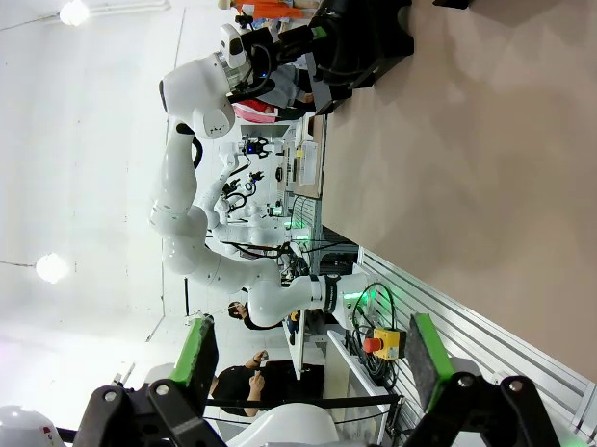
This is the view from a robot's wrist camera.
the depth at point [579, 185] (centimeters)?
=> 23.8 centimeters
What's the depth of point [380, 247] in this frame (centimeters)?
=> 72.1 centimeters
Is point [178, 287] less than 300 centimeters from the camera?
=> no
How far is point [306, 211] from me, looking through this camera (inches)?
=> 98.5 inches
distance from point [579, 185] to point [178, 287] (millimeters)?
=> 5402 millimeters
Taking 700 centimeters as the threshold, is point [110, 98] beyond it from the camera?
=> no
